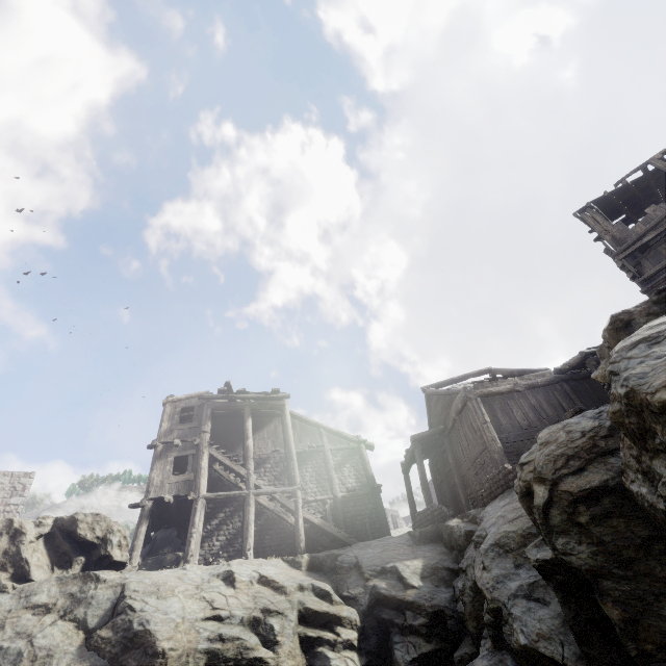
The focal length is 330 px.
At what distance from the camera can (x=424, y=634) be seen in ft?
32.2

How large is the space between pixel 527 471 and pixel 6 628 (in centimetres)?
1271

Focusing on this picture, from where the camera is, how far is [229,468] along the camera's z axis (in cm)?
1812

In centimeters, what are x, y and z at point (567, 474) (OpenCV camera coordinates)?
(355, 213, 504)

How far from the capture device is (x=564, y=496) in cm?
489

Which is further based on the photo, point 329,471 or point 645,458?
point 329,471

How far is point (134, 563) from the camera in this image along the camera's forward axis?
45.0 ft

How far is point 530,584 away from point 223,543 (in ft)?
48.8

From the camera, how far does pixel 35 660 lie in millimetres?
7684

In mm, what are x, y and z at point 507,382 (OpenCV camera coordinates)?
(9111, 2584, 17406)

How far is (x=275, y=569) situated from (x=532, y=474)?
10.3 m

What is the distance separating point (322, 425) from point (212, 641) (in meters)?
13.8

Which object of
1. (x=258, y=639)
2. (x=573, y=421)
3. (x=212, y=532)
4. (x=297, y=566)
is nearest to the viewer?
(x=573, y=421)

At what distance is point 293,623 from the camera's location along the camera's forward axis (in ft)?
32.4

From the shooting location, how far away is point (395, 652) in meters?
9.78

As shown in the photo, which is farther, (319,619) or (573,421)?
(319,619)

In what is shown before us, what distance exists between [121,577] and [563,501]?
451 inches

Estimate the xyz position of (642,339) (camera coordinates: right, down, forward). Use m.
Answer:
(3.45, 0.08, 3.71)

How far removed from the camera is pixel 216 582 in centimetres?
1072

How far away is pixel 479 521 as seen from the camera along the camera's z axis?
10859 millimetres

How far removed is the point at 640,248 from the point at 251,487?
18.9 meters

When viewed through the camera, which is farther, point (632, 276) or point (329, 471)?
point (329, 471)

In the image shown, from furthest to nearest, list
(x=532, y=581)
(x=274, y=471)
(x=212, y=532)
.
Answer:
1. (x=274, y=471)
2. (x=212, y=532)
3. (x=532, y=581)
